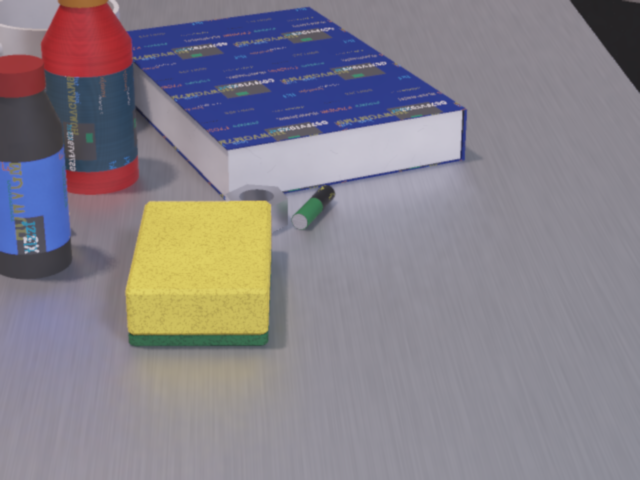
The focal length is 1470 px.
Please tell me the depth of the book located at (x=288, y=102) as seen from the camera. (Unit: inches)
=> 36.8
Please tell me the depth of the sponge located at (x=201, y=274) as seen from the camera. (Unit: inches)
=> 28.7
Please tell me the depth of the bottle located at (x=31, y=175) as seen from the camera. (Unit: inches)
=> 30.2
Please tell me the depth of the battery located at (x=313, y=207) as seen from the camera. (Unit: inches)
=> 33.6
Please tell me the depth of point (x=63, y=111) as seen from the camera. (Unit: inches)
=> 34.3
